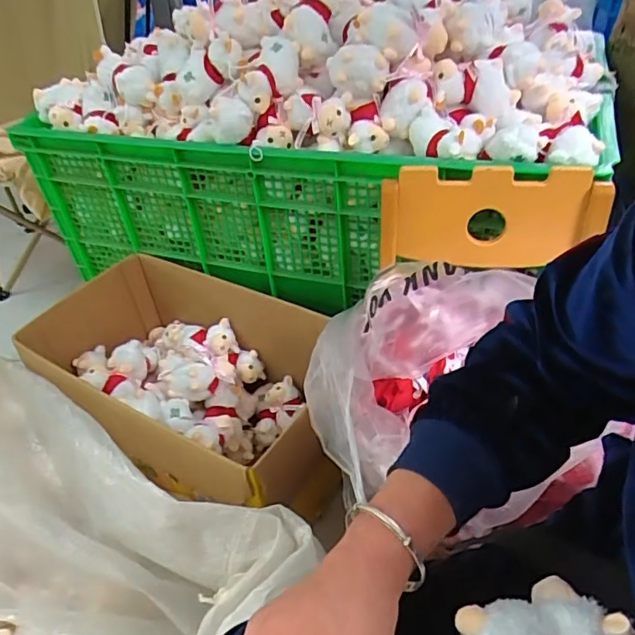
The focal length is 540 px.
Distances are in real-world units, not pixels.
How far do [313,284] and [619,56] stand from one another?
71.7 centimetres

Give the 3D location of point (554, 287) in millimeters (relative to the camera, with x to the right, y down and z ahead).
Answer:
(179, -23, 409)

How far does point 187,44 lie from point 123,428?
622 mm

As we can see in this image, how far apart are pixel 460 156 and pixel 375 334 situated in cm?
26.9

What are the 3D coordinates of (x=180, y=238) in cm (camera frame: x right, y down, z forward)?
(-25.8, -14.8, 100.7)

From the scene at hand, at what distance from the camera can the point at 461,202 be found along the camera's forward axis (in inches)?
27.72

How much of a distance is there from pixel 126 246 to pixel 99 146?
222 millimetres

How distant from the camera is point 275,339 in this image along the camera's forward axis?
0.99 m

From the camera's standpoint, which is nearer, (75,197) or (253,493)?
(253,493)

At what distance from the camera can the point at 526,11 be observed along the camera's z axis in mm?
997

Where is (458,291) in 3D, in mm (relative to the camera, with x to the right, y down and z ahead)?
(190, -35, 726)

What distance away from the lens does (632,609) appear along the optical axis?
325mm

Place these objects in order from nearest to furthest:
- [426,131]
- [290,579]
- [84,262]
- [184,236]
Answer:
[290,579] < [426,131] < [184,236] < [84,262]

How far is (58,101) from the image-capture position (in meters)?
0.94

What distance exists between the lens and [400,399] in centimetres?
71.4

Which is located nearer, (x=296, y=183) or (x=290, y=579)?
(x=290, y=579)

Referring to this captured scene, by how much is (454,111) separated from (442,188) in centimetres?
17.0

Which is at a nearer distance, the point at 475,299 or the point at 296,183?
the point at 475,299

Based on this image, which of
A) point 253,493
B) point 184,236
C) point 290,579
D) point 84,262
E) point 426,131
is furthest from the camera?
point 84,262

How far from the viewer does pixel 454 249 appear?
0.73 meters

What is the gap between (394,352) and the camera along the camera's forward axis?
71.1 centimetres

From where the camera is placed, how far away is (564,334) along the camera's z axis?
38.5 cm

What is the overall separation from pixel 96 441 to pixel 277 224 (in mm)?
436
